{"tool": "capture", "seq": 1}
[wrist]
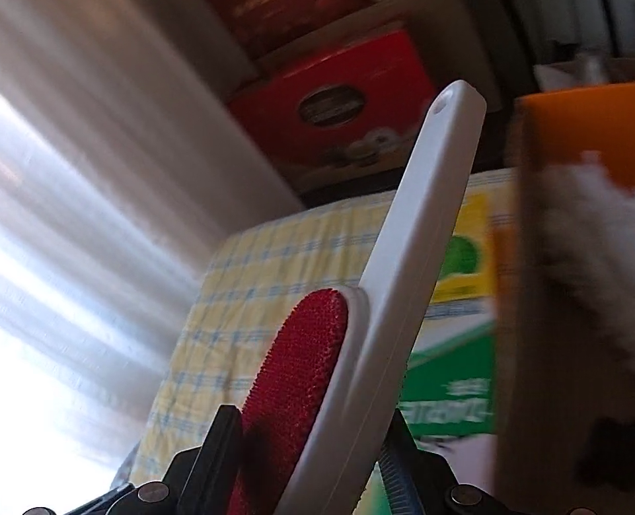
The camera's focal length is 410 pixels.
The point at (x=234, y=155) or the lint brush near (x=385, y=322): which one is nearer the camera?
lint brush near (x=385, y=322)
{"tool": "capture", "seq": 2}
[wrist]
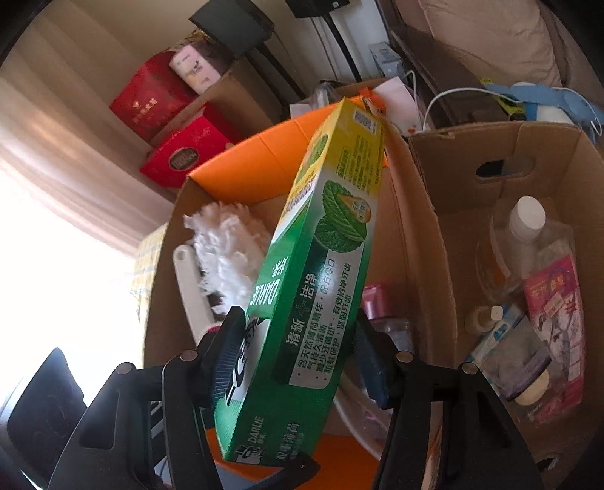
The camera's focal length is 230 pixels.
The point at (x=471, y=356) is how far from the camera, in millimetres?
177
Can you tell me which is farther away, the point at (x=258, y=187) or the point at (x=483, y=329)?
point at (x=258, y=187)
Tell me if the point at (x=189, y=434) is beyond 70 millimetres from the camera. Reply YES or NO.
NO
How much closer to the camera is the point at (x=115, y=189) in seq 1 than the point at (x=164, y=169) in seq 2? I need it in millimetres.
229
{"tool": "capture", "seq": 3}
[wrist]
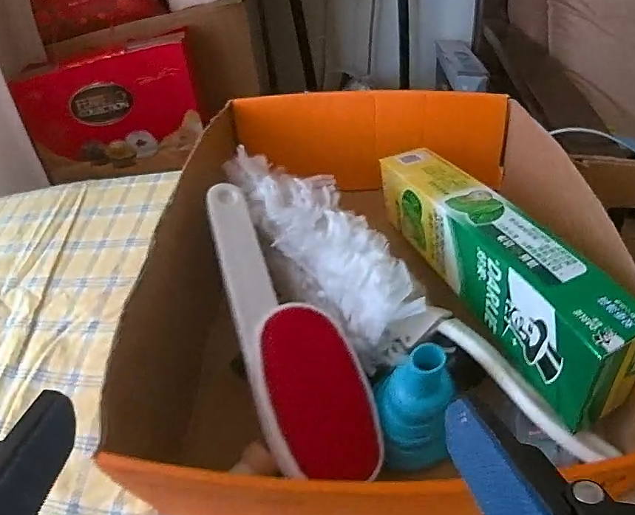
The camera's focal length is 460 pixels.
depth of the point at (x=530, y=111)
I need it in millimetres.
602
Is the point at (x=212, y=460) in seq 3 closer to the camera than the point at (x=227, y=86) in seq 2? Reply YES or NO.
YES
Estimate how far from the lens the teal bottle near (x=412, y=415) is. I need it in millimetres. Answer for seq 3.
207
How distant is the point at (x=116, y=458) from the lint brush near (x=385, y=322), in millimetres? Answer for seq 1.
625
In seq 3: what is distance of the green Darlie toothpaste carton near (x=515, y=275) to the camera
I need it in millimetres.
203
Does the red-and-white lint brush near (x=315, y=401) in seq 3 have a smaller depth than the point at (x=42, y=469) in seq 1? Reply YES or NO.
YES
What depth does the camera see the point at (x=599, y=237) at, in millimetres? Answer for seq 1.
168
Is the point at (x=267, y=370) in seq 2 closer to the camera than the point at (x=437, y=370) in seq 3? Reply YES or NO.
YES
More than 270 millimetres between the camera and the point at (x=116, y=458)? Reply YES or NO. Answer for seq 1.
YES
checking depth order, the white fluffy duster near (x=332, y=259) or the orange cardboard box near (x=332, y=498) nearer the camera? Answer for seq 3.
orange cardboard box
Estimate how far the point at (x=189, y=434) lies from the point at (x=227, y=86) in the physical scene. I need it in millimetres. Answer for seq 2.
698
